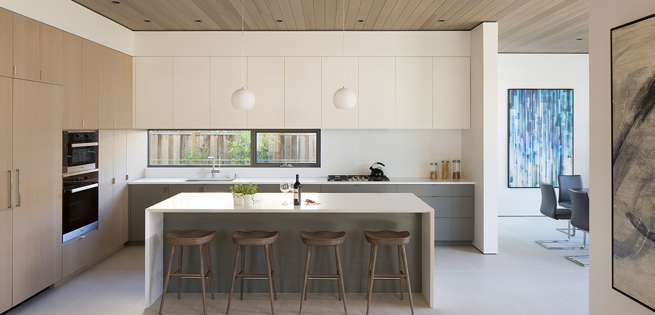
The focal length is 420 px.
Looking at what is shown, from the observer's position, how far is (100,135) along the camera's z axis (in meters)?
4.77

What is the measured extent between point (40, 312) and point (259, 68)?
3594 millimetres

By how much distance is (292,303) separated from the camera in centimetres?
366

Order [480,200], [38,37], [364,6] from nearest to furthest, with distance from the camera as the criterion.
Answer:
[38,37] < [364,6] < [480,200]

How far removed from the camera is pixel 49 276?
3.83 m

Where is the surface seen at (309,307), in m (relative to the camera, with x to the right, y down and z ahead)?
(-0.16, 1.27, 3.57)

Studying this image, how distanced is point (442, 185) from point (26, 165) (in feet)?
14.7

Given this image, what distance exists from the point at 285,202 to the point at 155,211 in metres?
1.09

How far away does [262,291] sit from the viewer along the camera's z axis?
3868 mm

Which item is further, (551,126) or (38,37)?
(551,126)

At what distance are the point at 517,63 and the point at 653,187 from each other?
5398mm

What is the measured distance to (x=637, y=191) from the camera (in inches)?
89.4

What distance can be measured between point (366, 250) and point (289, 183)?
3.13ft

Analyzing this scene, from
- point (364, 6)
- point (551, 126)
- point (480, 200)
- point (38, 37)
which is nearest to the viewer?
point (38, 37)

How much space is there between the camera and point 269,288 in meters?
3.39

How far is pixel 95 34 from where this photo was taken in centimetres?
463

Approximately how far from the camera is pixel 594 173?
2.72m

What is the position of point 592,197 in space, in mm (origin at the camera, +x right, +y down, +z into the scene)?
(1739, 262, 2765)

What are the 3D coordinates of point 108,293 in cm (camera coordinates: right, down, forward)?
(-201, 125, 388)

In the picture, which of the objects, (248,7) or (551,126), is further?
(551,126)

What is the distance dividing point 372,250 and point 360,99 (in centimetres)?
267

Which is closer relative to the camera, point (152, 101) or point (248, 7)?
point (248, 7)

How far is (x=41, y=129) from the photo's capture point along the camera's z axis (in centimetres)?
366
